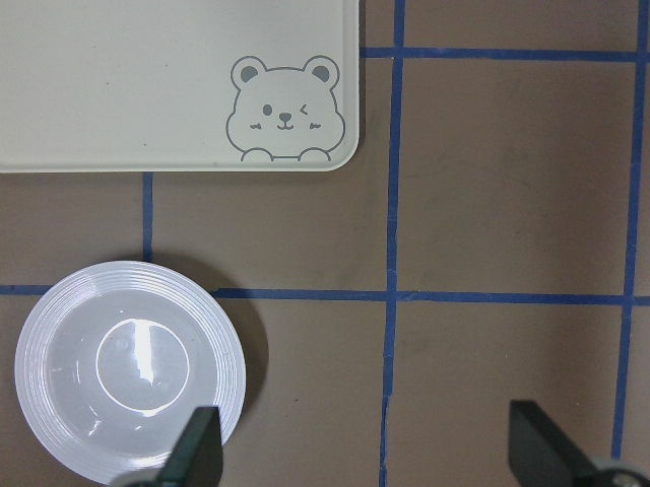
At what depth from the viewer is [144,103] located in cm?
46.0

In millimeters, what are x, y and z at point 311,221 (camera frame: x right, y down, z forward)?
(-16, -22, 468)

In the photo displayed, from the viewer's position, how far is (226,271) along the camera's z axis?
47.3 cm

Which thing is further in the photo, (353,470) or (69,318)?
(353,470)

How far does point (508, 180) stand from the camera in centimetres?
46.4

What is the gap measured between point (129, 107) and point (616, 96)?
1.556ft

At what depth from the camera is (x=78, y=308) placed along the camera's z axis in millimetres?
452

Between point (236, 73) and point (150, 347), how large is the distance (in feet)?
0.930

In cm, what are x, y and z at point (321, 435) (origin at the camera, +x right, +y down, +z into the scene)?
(-0.6, 19.7, 48.4)

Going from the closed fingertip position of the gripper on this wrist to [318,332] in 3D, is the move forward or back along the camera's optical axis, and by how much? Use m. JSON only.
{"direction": "forward", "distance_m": 0.317}

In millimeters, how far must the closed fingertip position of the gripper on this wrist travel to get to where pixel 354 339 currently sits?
319

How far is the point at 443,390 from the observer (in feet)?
1.573

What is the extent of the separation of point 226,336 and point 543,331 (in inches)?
12.33

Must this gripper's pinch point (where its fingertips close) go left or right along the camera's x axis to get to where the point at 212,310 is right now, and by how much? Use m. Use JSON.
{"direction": "left", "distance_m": 0.119}

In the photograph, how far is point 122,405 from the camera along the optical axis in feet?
1.566

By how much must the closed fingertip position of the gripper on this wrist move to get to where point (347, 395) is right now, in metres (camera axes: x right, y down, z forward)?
(0.009, 0.097, 0.321)

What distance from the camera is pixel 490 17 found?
45.3 centimetres

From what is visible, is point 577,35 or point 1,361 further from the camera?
point 1,361

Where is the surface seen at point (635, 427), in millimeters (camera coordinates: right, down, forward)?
(315, 189, 480)

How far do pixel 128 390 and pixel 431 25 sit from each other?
1.536 feet

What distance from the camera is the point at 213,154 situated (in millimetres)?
463

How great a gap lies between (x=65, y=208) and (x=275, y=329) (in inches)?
9.54

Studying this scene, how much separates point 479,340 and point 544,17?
0.321m

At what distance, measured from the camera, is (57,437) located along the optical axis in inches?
18.02
